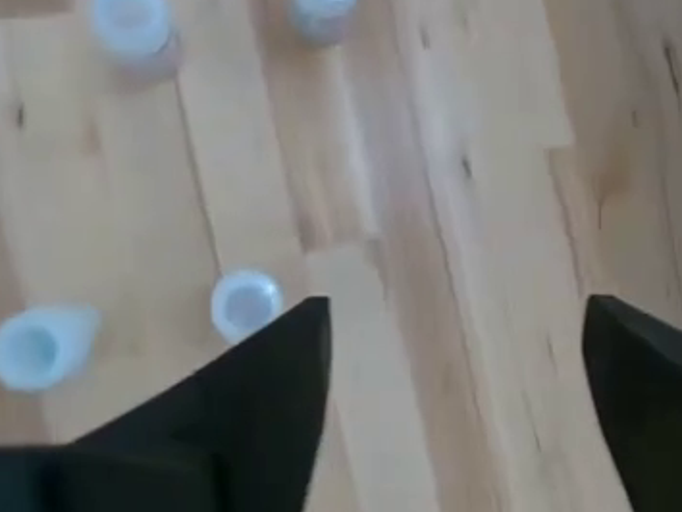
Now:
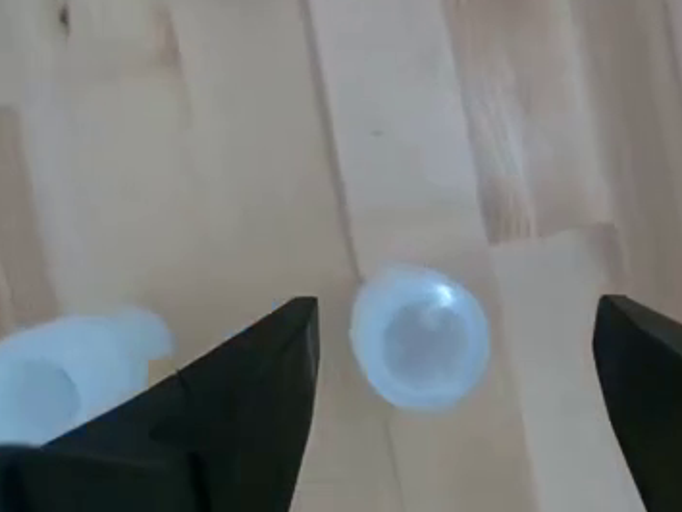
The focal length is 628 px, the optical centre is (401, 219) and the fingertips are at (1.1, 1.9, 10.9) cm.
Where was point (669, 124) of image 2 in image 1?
[414, 176]
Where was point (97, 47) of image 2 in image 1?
[42, 135]
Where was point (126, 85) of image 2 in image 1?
[62, 159]
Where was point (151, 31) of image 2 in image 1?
[78, 125]
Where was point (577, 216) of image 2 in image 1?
[357, 235]
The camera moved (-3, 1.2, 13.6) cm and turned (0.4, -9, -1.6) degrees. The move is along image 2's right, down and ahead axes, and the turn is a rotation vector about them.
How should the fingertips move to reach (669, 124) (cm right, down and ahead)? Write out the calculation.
Same point in image 1: (414, 176)
Lens distortion: small
Without the rotation = (414, 176) rotated by (-0.4, 9, 1.6) degrees = (515, 182)
Parallax in x = 515 − 669 = -154 px
Pixels from centre = 515 − 401 = 114 px
Depth = (focal length × move right − pixels from centre × move ahead) / parallax = (628 × (-3) − 114 × 13.6) / (-154) = (-1884 − 1550.4) / (-154) = -3434.4 / (-154) = 22.3 cm
Right of the camera = (x − centre x) × depth / focal length = (669 − 401) × 22.3 / 628 = 9.5 cm
Down from the camera = (y − centre y) × depth / focal length = (124 − 219) × 22.3 / 628 = -3.4 cm
Offset = (right, down, depth) − fingertips = (9.5, -3.4, 22.3) − (1.1, 1.9, 10.9) = (8.4, -5.3, 11.4) cm
Would the fingertips close on that exact spot? no
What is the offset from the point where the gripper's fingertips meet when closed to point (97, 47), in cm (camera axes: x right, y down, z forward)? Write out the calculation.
Same point in image 1: (42, 135)
Lens distortion: small
Without the rotation = (42, 135) rotated by (-0.4, 9, 1.6) degrees = (165, 137)
Parallax in y = 137 − 47 = 90 px
Pixels from centre = 137 − 219 = -82 px
Depth = (focal length × move down − pixels from centre × move ahead) / parallax = (628 × 1.2 − (-82) × 13.6) / 90 = (753.6 − (-1115.2)) / 90 = 1868.8 / 90 = 20.8 cm
Right of the camera ≈ -10.2 cm
Down from the camera ≈ -5.8 cm
Offset = (right, down, depth) − fingertips = (-10.2, -5.8, 20.8) − (1.1, 1.9, 10.9) = (-11.3, -7.7, 9.9) cm
Would the fingertips close on that exact spot? no
